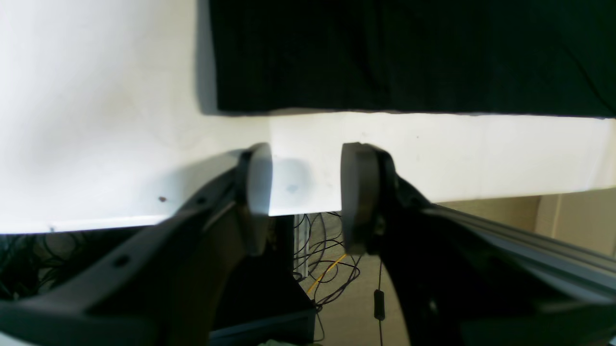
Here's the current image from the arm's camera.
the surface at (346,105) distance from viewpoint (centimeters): 13.1
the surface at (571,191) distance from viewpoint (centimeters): 23.2
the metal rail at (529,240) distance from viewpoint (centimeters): 28.2
